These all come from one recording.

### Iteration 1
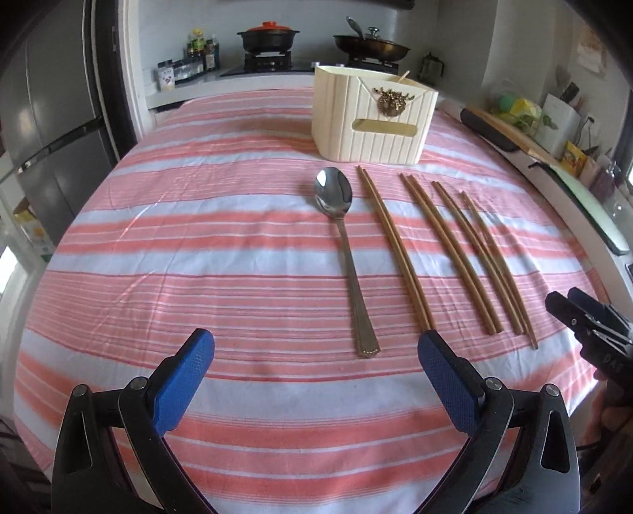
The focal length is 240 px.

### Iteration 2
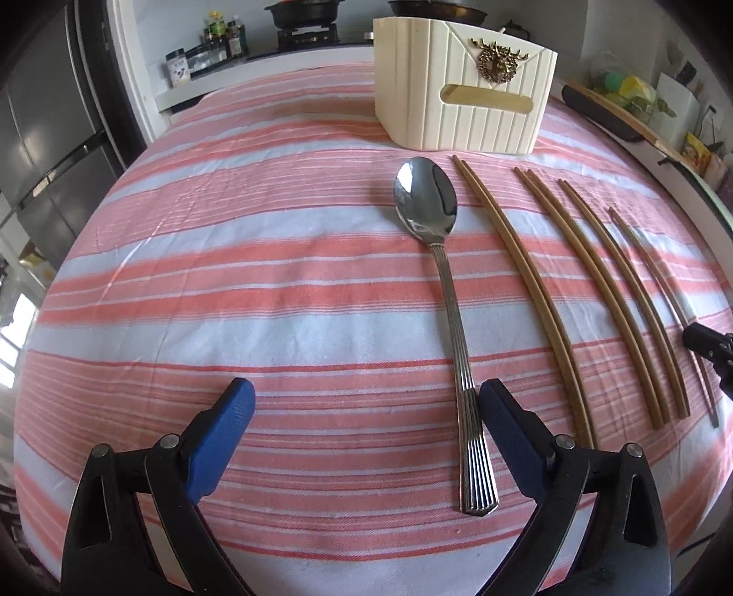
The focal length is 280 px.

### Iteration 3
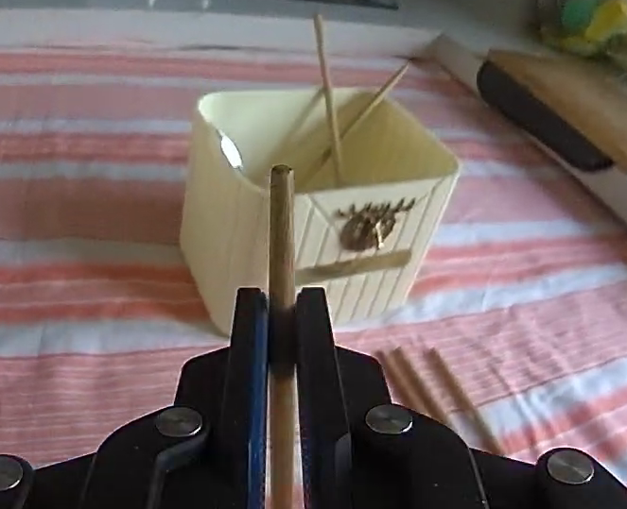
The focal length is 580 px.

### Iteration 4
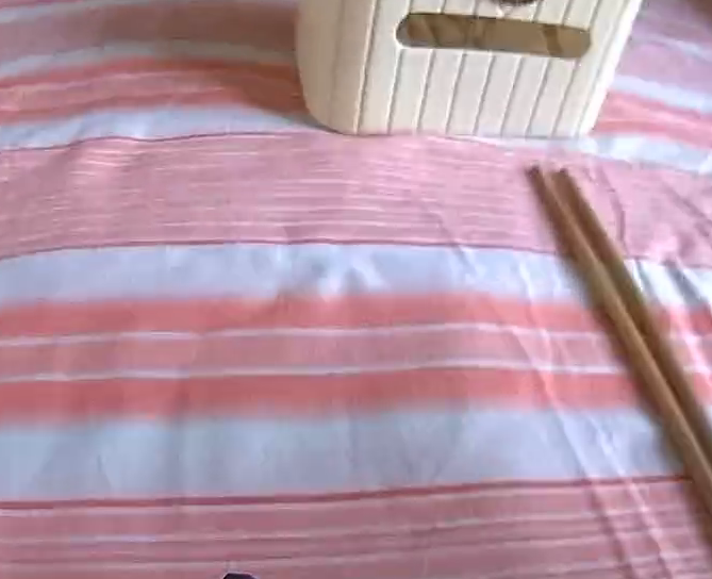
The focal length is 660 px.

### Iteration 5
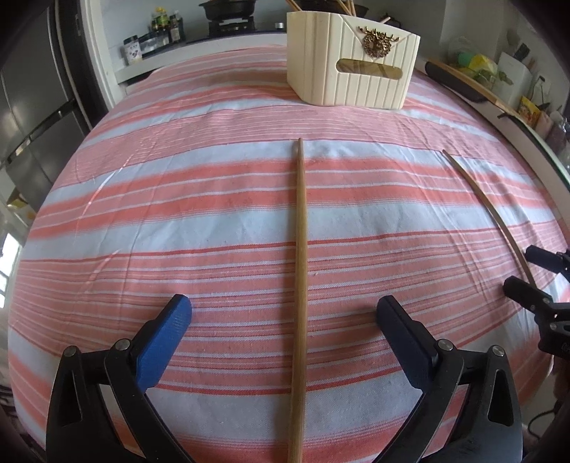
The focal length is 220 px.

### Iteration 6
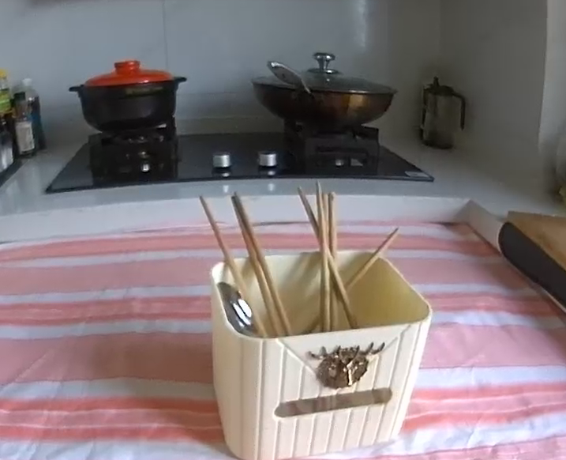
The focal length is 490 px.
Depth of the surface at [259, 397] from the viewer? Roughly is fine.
about 33cm
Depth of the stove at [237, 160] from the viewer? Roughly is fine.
about 100cm
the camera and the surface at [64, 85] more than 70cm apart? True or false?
true
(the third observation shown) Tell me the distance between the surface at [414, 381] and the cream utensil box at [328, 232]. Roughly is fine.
about 13cm
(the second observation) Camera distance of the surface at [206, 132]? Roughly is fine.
about 28cm
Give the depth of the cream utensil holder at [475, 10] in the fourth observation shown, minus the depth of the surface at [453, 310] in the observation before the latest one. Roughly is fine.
18cm
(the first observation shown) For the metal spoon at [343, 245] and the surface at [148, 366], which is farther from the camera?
the metal spoon at [343, 245]
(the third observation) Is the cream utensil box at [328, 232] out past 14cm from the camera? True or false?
true
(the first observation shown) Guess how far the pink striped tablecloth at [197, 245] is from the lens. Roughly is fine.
about 20cm
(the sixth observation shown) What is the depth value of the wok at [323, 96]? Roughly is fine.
about 94cm
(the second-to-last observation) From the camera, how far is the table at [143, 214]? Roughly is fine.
about 14cm
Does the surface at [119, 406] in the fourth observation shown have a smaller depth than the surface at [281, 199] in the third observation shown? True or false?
false
